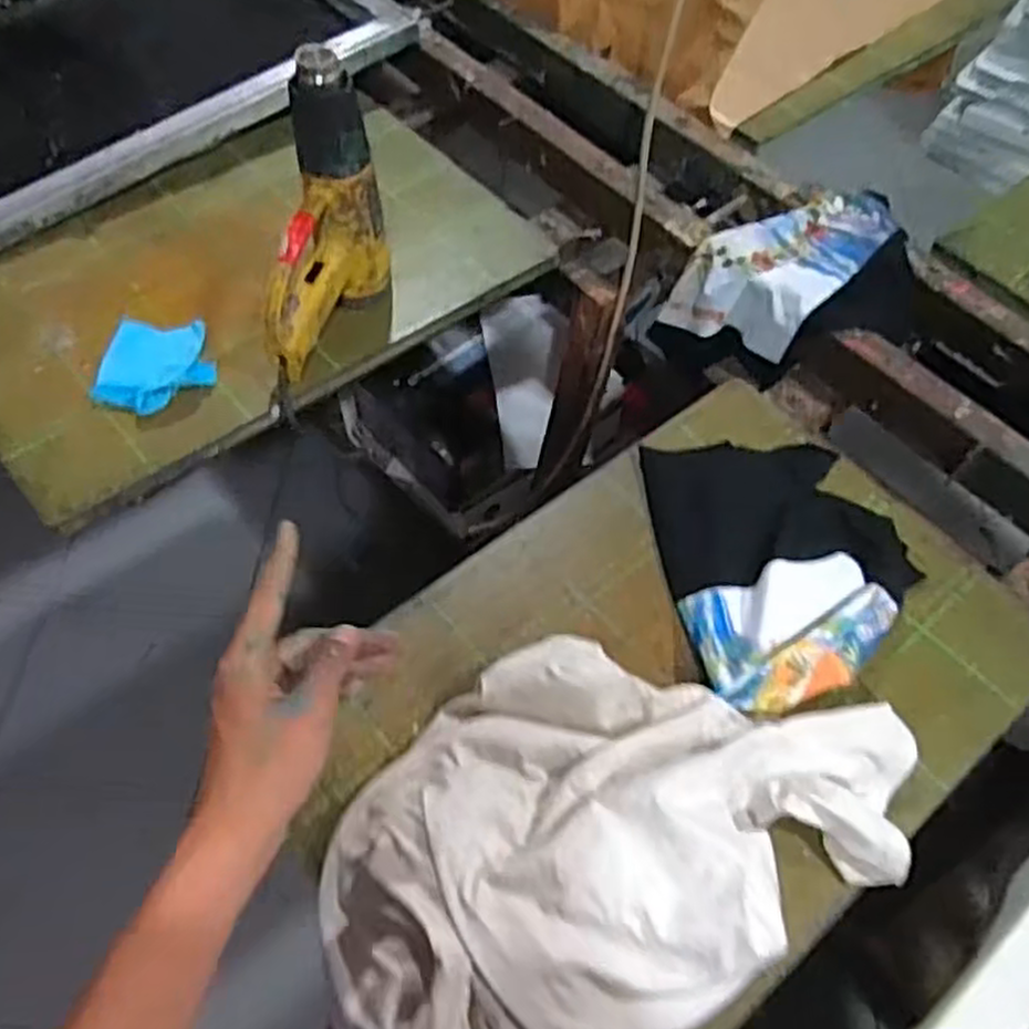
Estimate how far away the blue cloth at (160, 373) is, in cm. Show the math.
Edges: (94, 376), (217, 376)
True size ≈ 11.8 cm
Size in the image = 217 - 94 = 123 px
Focal length ≈ 840 px
Distance from the camera = focal length * true size / size in the image = 840 * 11.8 / 123 = 80.6 cm
